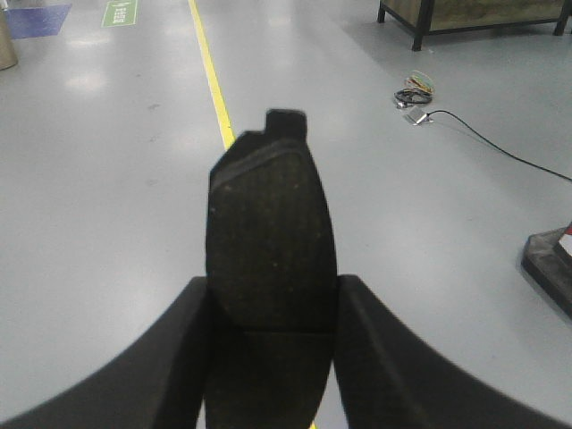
How far does the spot at pixel (x=24, y=142) lie from the point of view of this shot in feet? Answer in a sentence. -> The spot at pixel (x=24, y=142) has a depth from the camera of 6.8 feet.
Determine the distance from the spot at pixel (x=566, y=144) to the spot at pixel (x=24, y=142). Measure in feet. Answer in a sentence. -> A string stretched from the spot at pixel (x=566, y=144) to the spot at pixel (x=24, y=142) would measure 8.2 feet.
The spot at pixel (x=448, y=399) — depth in feet? Answer in a sentence. -> The photo places the spot at pixel (x=448, y=399) at a depth of 0.2 feet.
Of the spot at pixel (x=528, y=134) and the spot at pixel (x=416, y=405), which one is farther from the camera? Answer in a sentence. -> For the spot at pixel (x=416, y=405) versus the spot at pixel (x=528, y=134), the deeper object is the spot at pixel (x=528, y=134).
Which one is less deep in the scene, the spot at pixel (x=566, y=144) or the spot at pixel (x=568, y=46)? Answer in a sentence. -> Comparing how far the spot at pixel (x=566, y=144) and the spot at pixel (x=568, y=46) are from the camera, the nearer is the spot at pixel (x=566, y=144).
Where along the depth axis is the spot at pixel (x=469, y=122), counting from the camera in feet? Answer in a sentence. -> Along the camera's viewing axis, the spot at pixel (x=469, y=122) is 7.2 feet out.
